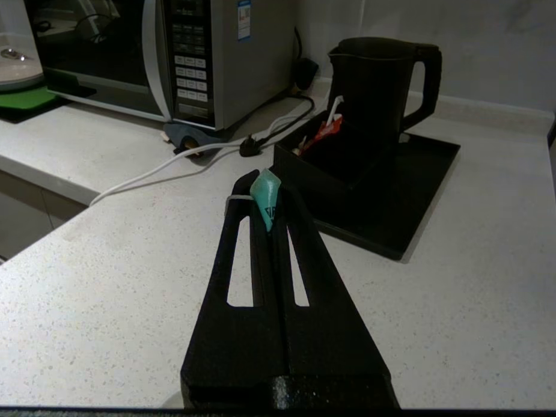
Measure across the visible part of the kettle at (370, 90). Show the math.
True span: about 18.1 cm
Endpoints: (331, 90), (438, 90)
Apparent span = 438 - 331 = 107 px
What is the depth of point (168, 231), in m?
0.537
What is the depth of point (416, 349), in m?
0.385
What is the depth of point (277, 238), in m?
0.102
